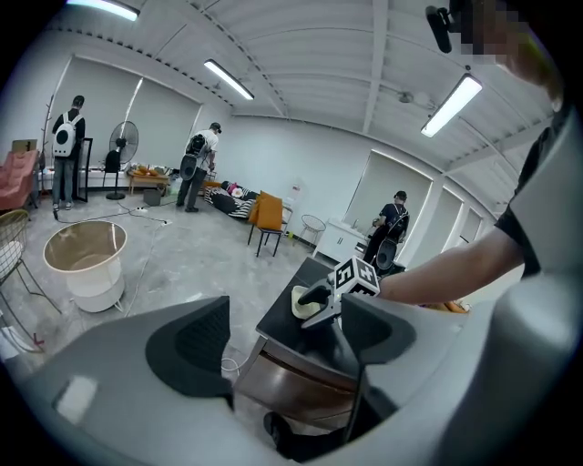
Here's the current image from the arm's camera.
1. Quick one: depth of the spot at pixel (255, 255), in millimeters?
1988mm from the camera.
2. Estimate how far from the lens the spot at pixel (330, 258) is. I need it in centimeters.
Looks like 289.6cm.
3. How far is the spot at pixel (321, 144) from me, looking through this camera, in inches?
Close to 113.9in.
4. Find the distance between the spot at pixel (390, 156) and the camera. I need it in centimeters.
That's 243.8cm.
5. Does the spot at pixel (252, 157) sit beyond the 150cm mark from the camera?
yep
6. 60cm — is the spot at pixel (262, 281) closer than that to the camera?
nope
